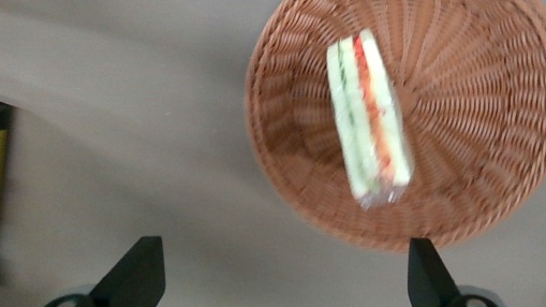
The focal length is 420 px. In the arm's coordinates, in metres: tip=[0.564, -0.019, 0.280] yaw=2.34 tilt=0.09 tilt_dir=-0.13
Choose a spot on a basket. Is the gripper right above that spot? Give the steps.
Basket: pixel (489, 61)
Where the gripper would land: (326, 102)
Gap right in the picture ≈ 0.160 m
Gap up in the picture ≈ 0.041 m
Picture right, in the arm's axes = (cos(yaw), sin(yaw)) = (cos(2.34), sin(2.34)) = (-0.696, 0.718)
Picture up, in the arm's axes = (-sin(yaw), cos(yaw)) = (-0.718, -0.696)
Move = gap right × picture right + gap up × picture up = 0.160 × (-0.696, 0.718) + 0.041 × (-0.718, -0.696) = (-0.141, 0.086) m
New position = tip + move = (0.564, -0.019) + (-0.141, 0.086) = (0.423, 0.067) m
Distance to move = √((-0.141)² + 0.086²) = 0.165 m
Lined up (within 0.02 m)? 0.165 ≥ 0.02, so no
